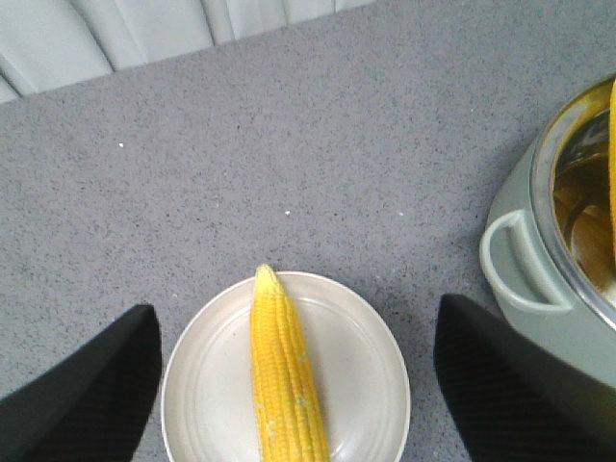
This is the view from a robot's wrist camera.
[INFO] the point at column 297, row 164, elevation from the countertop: 0.0 centimeters.
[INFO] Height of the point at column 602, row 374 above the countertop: 8.2 centimeters.
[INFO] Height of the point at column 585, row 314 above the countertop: 12.5 centimeters.
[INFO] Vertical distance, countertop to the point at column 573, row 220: 3.9 centimeters.
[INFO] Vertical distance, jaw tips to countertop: 30.3 centimeters.
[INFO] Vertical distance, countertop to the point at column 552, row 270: 12.5 centimeters.
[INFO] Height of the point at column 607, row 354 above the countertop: 10.7 centimeters.
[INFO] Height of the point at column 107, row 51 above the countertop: 2.5 centimeters.
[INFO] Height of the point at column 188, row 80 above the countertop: 0.0 centimeters.
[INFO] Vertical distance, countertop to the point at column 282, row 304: 4.4 centimeters.
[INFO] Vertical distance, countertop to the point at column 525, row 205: 12.8 centimeters.
